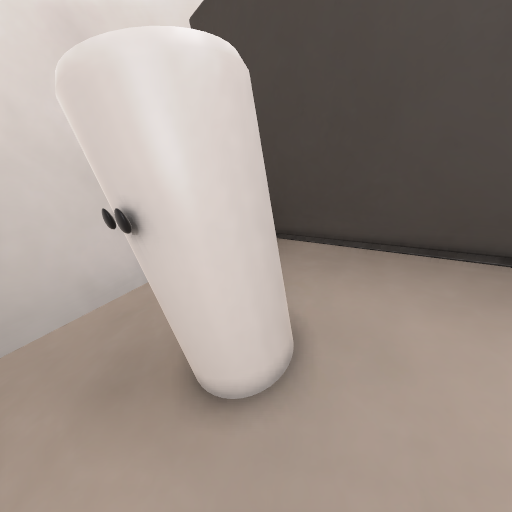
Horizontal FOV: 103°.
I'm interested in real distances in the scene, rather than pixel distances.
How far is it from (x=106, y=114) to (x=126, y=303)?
53.1 centimetres

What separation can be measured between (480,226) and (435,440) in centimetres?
42.7

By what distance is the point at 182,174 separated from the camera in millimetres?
151

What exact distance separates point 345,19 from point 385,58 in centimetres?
11.9

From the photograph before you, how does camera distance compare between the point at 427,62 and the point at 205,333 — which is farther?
the point at 427,62

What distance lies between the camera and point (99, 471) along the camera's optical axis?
8.84 inches

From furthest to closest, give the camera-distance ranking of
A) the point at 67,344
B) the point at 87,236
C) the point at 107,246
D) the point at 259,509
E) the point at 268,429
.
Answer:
the point at 107,246 > the point at 87,236 > the point at 67,344 > the point at 268,429 > the point at 259,509

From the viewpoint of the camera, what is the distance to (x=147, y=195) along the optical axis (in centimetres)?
15.6

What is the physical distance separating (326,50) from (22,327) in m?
1.015

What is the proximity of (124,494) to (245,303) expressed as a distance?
0.745 ft

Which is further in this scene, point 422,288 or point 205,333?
point 422,288

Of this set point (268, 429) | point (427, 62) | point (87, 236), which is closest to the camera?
point (268, 429)

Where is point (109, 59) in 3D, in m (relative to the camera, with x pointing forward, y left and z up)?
(0.122, 0.089, 0.119)

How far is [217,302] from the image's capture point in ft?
0.657

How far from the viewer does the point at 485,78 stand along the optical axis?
0.330 meters

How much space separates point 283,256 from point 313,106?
1.323 ft

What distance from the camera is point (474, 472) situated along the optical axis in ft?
0.566

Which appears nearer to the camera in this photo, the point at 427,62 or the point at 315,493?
the point at 315,493

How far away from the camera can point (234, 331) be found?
219mm

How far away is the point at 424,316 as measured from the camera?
0.323 meters

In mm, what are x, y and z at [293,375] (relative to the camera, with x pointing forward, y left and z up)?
(279, -52, -166)

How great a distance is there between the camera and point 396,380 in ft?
0.814

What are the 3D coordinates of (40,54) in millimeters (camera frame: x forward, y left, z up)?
(481, 516, 482)
